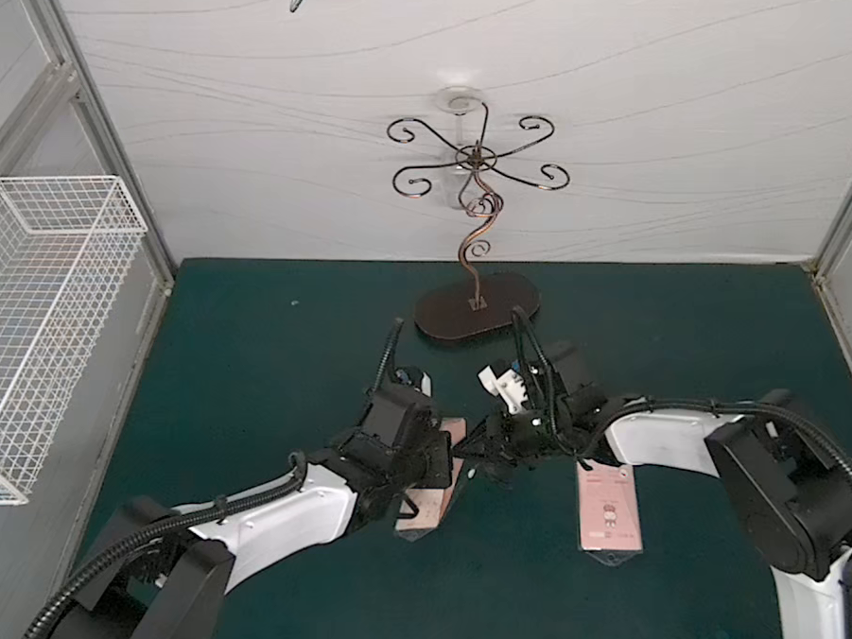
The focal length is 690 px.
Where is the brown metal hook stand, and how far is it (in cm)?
(467, 310), 115.9 cm
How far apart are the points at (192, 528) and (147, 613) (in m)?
0.06
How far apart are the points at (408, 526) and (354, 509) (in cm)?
27.0
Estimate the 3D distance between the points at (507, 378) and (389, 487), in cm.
29.2
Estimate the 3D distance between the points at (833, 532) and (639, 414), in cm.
21.2
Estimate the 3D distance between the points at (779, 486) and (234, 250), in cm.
99.7
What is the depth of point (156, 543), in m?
0.50
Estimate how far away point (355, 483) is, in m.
0.65
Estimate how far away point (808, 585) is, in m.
0.56
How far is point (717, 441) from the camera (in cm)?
56.9
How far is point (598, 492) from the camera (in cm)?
95.6
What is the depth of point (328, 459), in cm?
67.5
